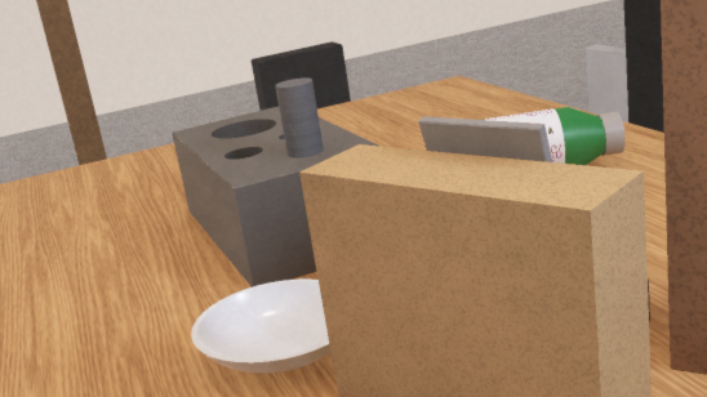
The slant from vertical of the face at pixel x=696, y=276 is 0°.
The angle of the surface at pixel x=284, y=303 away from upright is 47°.
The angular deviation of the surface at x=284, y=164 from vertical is 90°.
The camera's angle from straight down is 71°.
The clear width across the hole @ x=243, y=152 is 1.0 in.
